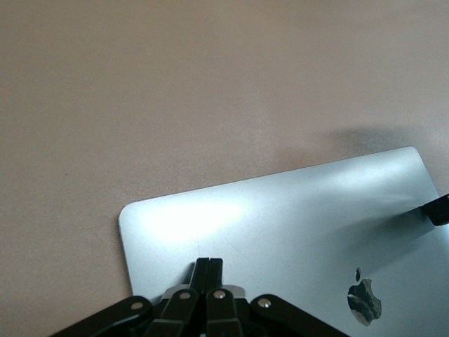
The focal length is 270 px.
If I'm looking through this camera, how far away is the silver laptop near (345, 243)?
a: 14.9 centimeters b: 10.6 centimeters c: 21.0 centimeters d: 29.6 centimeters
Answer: c
